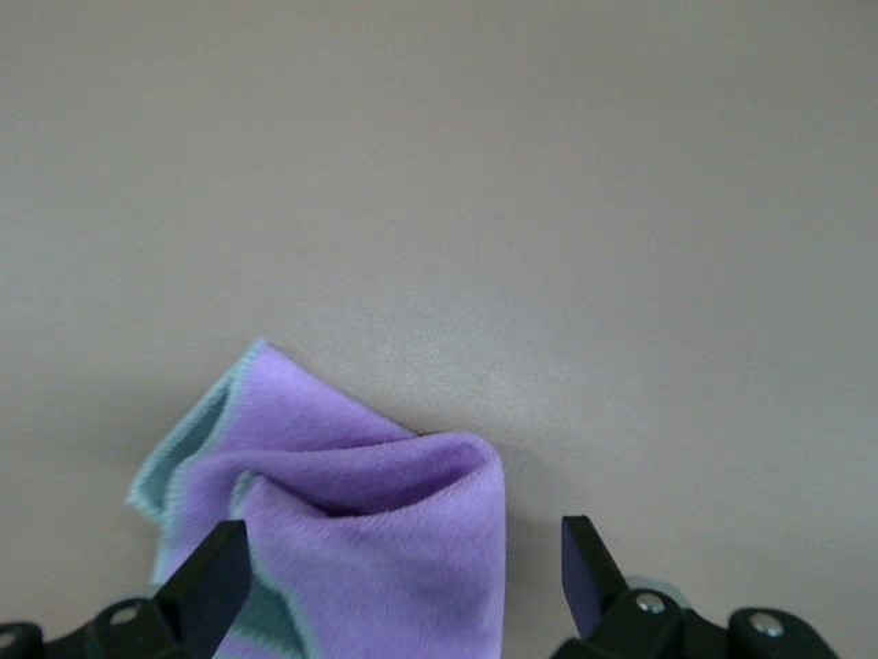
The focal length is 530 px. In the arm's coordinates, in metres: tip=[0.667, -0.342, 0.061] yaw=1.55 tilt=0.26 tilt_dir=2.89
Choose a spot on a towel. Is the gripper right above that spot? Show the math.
Towel: pixel (371, 537)
Going straight down, the gripper lands at: (407, 502)
Error right in the image ≈ -0.014 m
Error up in the image ≈ -0.012 m
Image right, in the arm's axes = (cos(yaw), sin(yaw)) = (cos(1.55), sin(1.55)) = (0.021, 1.000)
Image up, in the arm's axes = (-sin(yaw), cos(yaw)) = (-1.000, 0.021)
Move = error right × image right + error up × image up = -0.014 × (0.021, 1.000) + (-0.012) × (-1.000, 0.021) = (0.012, -0.014) m
New position = tip + move = (0.667, -0.342) + (0.012, -0.014) = (0.679, -0.356) m
Distance to move = √(0.012² + (-0.014)²) = 0.018 m
Lined up (within 0.02 m)? 0.018 < 0.02, so yes
